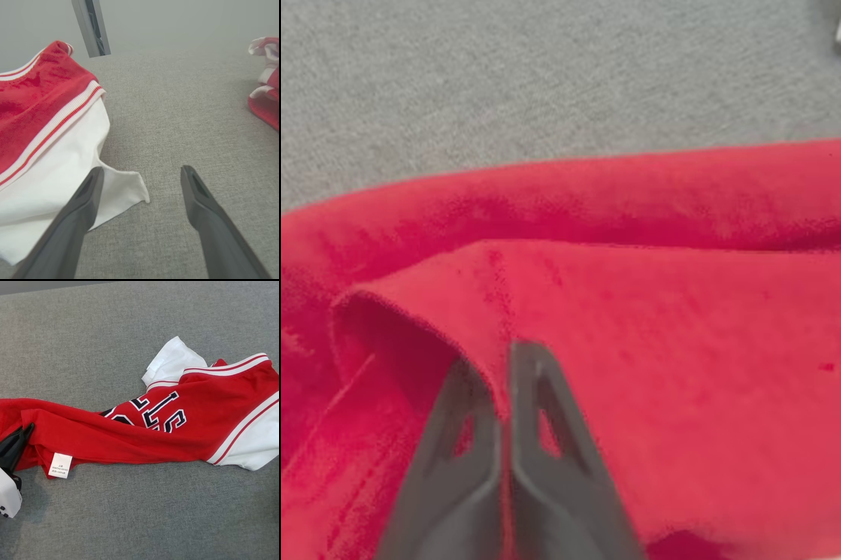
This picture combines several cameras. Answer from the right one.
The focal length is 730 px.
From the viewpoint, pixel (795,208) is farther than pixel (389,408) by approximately 21 millimetres.
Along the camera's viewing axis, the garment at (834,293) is 126 millimetres out.
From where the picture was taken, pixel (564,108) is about 207 millimetres away.
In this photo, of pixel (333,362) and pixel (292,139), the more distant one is pixel (292,139).
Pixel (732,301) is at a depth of 122 millimetres.
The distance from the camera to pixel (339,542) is 96 millimetres.
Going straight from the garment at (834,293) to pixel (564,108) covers 106 millimetres.
